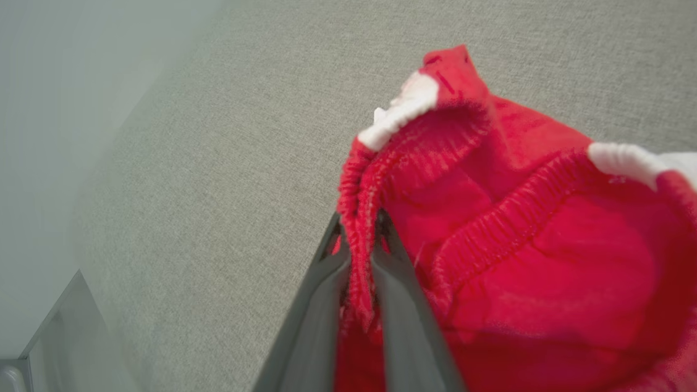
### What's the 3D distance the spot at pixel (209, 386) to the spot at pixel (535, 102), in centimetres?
~25.3 cm

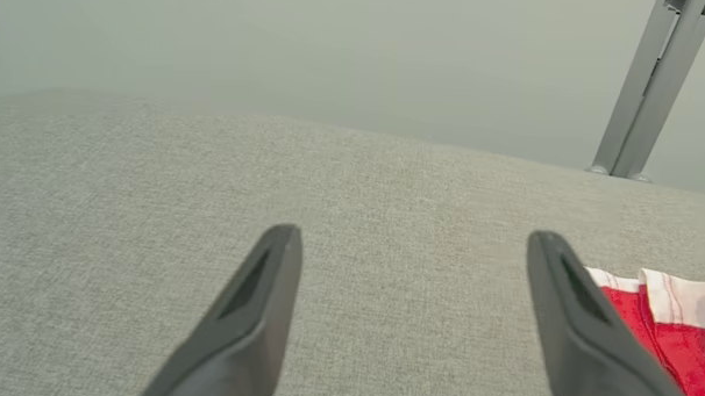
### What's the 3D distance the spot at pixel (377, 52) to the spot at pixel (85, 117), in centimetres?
~38.8 cm

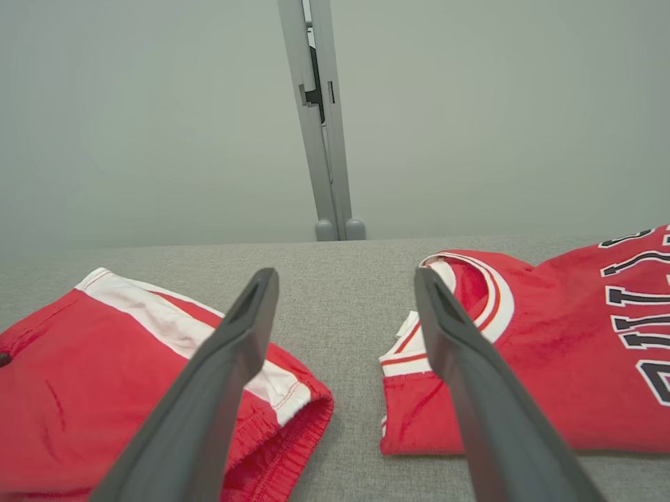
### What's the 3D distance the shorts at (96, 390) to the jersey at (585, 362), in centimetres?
~30.6 cm

